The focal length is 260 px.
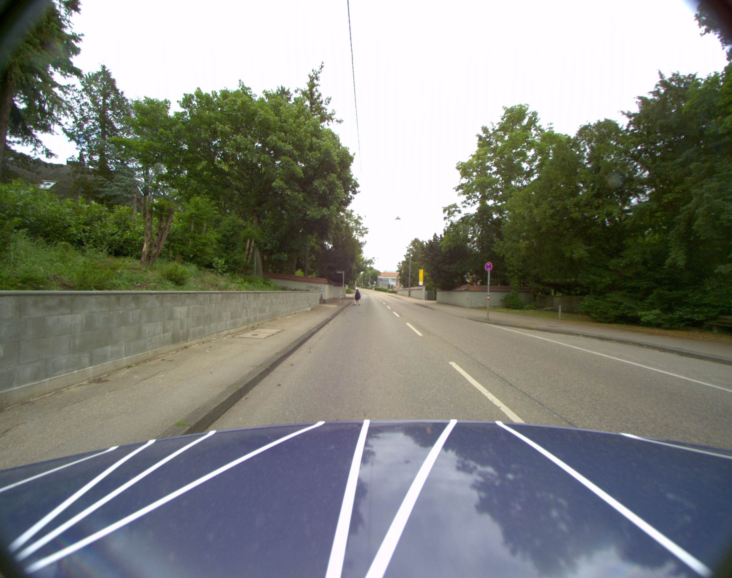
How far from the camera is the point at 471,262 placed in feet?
83.7

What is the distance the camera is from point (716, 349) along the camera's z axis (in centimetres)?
751

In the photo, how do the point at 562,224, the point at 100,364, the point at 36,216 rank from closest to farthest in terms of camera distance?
the point at 100,364, the point at 36,216, the point at 562,224

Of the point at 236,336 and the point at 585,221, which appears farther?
the point at 585,221

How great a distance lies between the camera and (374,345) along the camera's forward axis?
297 inches

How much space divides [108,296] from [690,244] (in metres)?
19.6

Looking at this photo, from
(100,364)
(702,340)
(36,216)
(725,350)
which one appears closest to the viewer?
(100,364)

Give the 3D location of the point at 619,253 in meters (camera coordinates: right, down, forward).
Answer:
(12.57, -1.90, 12.81)

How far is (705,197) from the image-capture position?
8081mm

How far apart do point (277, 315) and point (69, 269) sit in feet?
21.0

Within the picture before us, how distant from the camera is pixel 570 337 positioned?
950cm

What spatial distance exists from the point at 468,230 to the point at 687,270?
567 inches

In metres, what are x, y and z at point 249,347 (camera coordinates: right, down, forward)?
(-3.01, 1.41, 6.56)

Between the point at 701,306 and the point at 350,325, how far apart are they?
13578mm

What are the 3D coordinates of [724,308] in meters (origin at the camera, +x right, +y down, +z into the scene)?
(12.99, 0.60, 9.35)

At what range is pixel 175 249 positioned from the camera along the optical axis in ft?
31.2

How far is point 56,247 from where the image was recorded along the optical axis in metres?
6.20

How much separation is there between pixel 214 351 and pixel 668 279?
54.3 ft

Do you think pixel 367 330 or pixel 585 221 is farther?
pixel 585 221

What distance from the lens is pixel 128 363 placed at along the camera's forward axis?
420 centimetres

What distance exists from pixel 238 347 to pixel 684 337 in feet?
49.1

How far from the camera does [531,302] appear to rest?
2211 centimetres

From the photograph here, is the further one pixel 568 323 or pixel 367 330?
pixel 568 323
